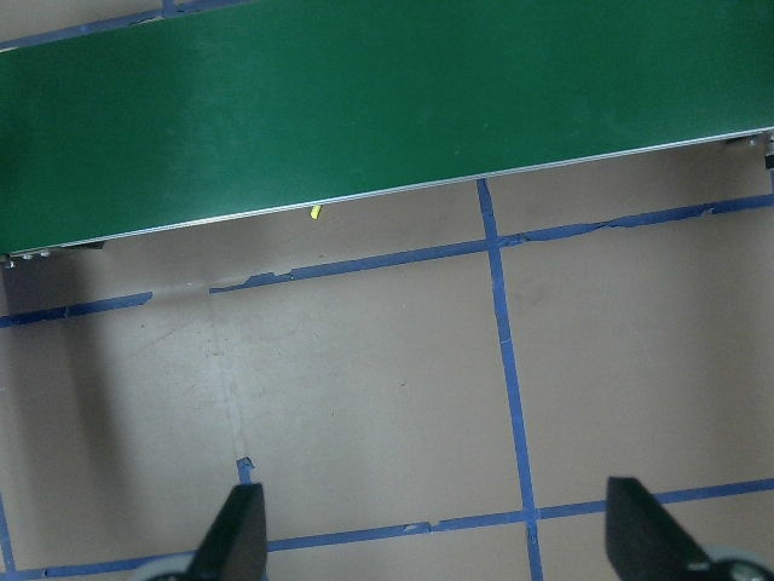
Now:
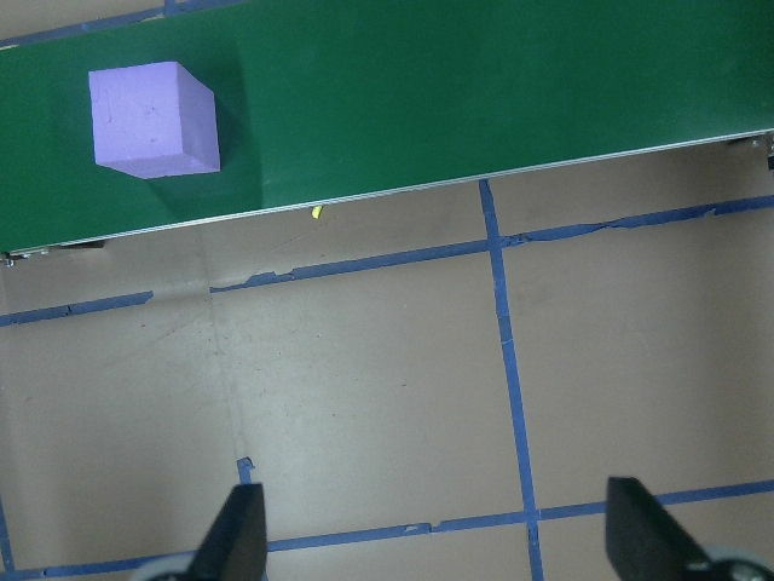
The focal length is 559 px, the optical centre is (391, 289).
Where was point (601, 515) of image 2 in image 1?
[601, 514]
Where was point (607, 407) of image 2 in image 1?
[606, 406]
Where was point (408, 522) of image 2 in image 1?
[407, 521]
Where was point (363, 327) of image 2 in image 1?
[362, 327]
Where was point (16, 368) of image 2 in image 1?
[16, 369]
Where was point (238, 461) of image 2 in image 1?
[238, 462]
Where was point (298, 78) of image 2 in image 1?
[296, 78]
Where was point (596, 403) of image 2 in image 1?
[595, 402]
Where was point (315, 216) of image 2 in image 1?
[313, 216]
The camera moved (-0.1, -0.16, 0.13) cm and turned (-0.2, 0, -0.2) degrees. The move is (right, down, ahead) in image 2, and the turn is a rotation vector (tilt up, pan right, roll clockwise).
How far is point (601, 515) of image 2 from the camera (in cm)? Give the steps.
Same point in image 1: (601, 514)
Lens distortion: small
Without the rotation = (601, 514) rotated by (0.2, 0, 0.2) degrees = (600, 512)
Shift in y = 512 - 515 = -3 px, too small to triangulate
Depth ≈ 48.6 cm
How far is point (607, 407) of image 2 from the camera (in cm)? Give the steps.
Same point in image 1: (606, 406)
Lens distortion: small
Without the rotation = (606, 406) rotated by (0.2, 0, 0.2) degrees = (605, 405)
Shift in x = 605 - 607 = -2 px, too small to triangulate
Depth ≈ 48.0 cm
